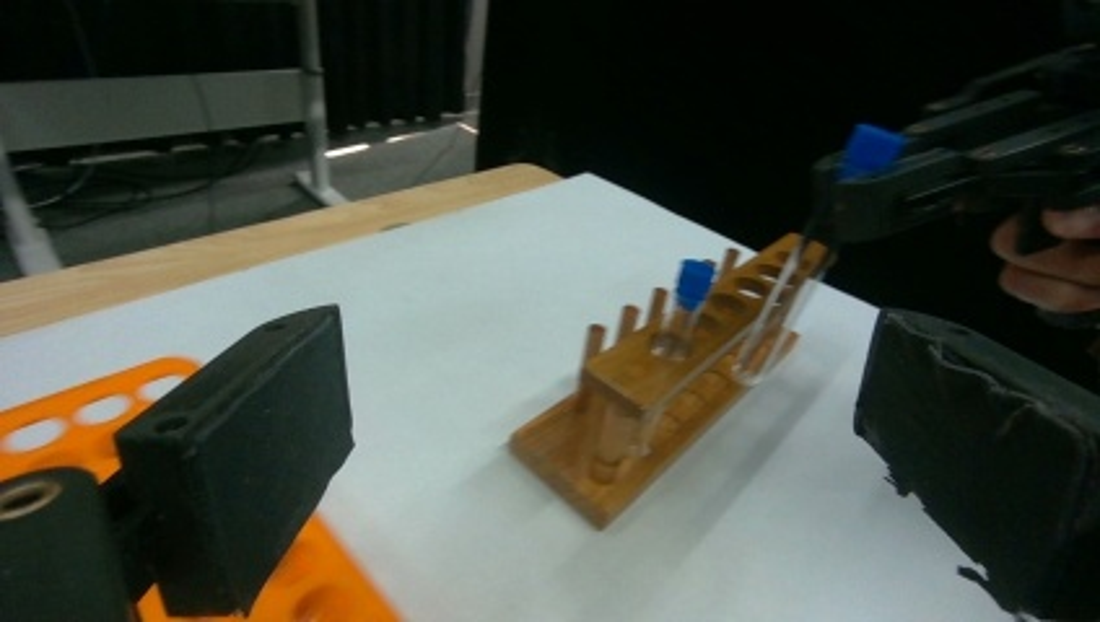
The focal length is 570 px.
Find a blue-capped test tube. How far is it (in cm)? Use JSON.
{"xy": [696, 270], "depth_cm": 25.0}
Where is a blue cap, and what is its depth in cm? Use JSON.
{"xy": [875, 146], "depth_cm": 19.8}
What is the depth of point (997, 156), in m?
0.190
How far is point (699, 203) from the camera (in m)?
1.167
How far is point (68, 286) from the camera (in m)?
0.396
